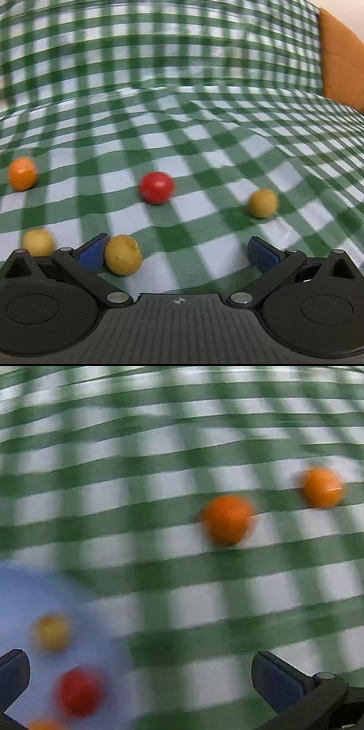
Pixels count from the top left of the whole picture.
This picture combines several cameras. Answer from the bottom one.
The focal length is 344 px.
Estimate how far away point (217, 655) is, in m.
0.220
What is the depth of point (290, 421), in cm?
33.0
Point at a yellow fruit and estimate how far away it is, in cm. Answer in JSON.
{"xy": [52, 632], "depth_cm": 21.6}
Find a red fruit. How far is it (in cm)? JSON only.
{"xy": [81, 690], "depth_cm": 19.2}
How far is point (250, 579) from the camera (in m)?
0.247
